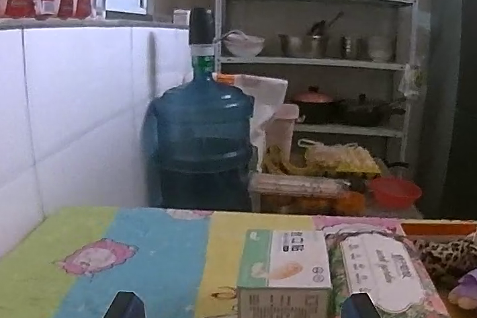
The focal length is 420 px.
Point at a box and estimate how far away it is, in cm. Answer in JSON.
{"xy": [285, 289], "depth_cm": 27.1}
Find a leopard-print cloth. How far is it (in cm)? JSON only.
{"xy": [446, 261], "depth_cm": 35.6}
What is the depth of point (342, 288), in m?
0.288
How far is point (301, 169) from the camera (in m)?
1.491
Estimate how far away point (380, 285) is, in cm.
28.0
